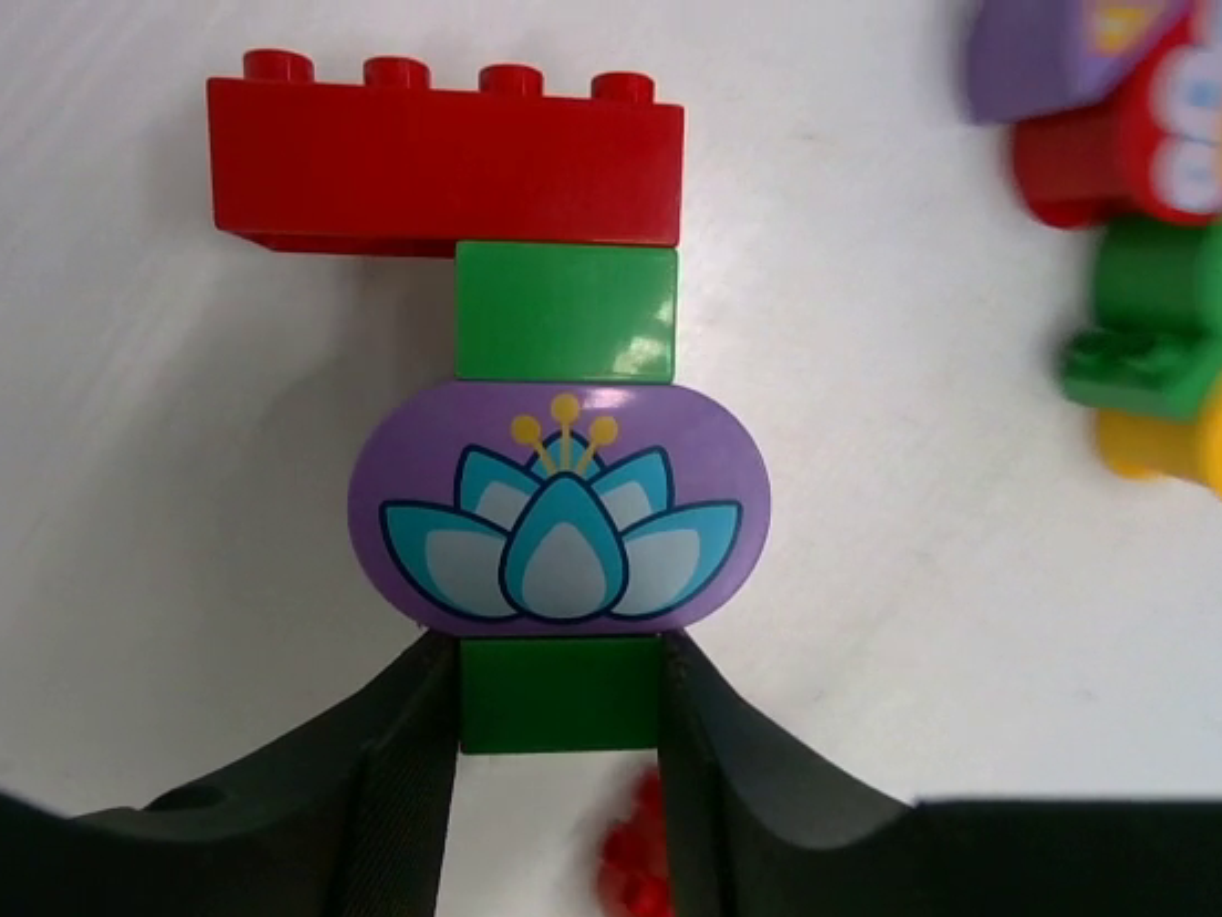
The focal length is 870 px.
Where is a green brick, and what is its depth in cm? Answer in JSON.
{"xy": [547, 311], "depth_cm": 12.3}
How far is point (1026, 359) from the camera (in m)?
0.202
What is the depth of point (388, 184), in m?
0.117
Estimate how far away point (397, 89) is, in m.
0.115
